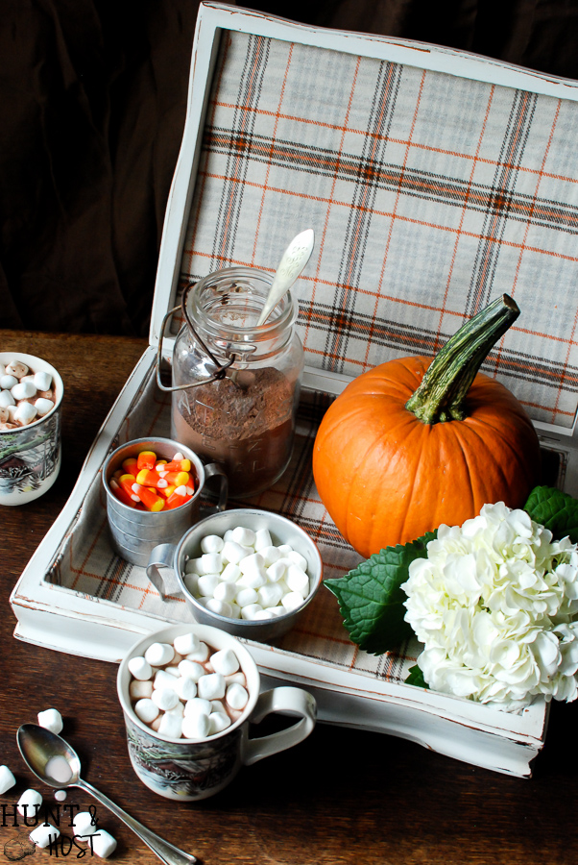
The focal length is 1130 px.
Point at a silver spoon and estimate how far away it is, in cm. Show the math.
Location: (288, 271)
Endpoints: (257, 326), (311, 229)
Span in the image = sqrt((311 - 257)^2 + (326 - 229)^2) = 111 px
Physical span ≈ 8.3 cm
Depth = focal length * physical span / span in the image = 1130 * 8.3 / 111 = 84.5 cm
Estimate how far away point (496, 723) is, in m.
0.73
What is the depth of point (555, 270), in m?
0.92
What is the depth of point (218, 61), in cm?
92.6
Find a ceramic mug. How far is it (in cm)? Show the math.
Location: (219, 748)
Endpoints: (129, 753), (311, 696)
Span in the image = sqrt((311 - 129)^2 + (753 - 696)^2) = 191 px
Physical span ≈ 11.8 cm
Depth = focal length * physical span / span in the image = 1130 * 11.8 / 191 = 69.8 cm
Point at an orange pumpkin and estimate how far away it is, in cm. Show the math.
Location: (430, 453)
Endpoints: (332, 518), (518, 312)
Span in the image = sqrt((518 - 332)^2 + (518 - 312)^2) = 278 px
Physical span ≈ 19.9 cm
Depth = focal length * physical span / span in the image = 1130 * 19.9 / 278 = 80.9 cm
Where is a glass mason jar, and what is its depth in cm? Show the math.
Location: (236, 379)
Endpoints: (230, 267), (244, 496)
Span in the image = sqrt((244 - 230)^2 + (496 - 267)^2) = 229 px
Physical span ≈ 17.6 cm
Depth = focal length * physical span / span in the image = 1130 * 17.6 / 229 = 86.8 cm
